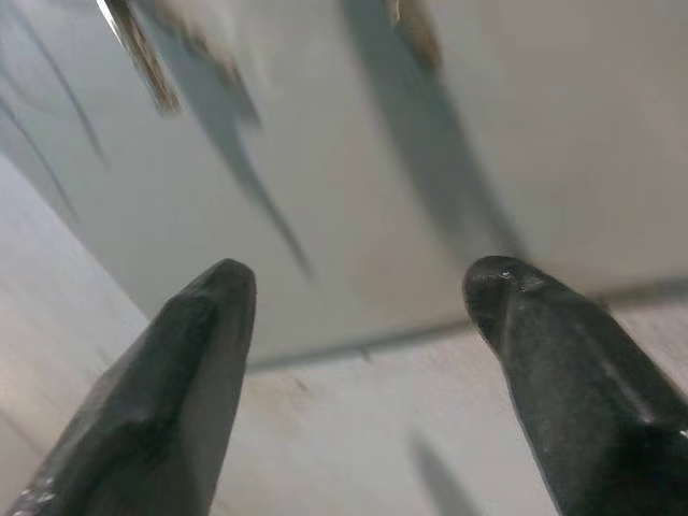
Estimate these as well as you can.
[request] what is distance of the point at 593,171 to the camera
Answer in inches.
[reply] Close to 3.2 in.
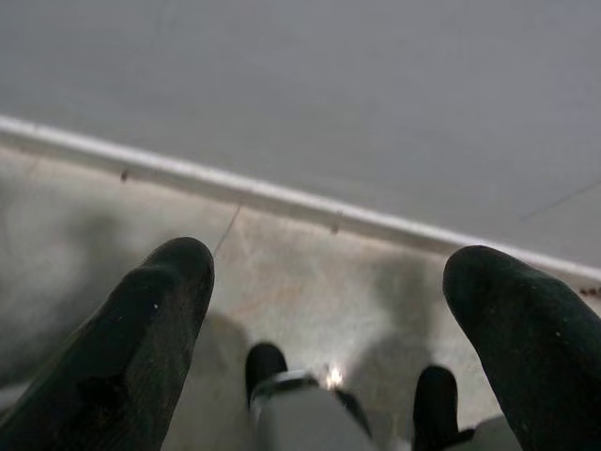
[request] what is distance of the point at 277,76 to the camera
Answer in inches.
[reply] Close to 13.8 in.
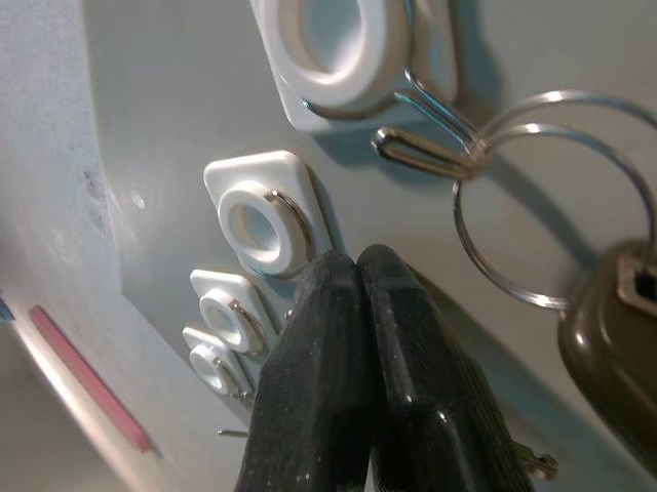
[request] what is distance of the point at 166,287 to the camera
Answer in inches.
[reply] Close to 8.7 in.
